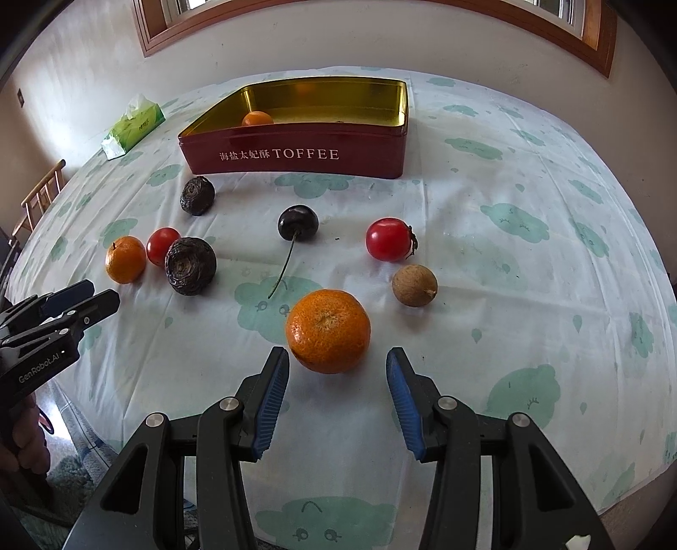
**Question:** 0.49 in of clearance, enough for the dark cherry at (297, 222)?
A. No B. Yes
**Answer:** A

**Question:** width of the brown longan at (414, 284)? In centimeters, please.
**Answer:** 2.5 cm.

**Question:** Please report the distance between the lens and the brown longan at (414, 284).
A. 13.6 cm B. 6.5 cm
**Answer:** A

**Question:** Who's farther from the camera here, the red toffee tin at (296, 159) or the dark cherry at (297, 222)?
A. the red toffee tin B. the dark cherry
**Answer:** A

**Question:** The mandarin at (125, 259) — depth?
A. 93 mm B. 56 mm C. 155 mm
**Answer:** C

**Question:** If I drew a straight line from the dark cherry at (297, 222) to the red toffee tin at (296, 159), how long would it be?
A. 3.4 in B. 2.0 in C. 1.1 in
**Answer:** A

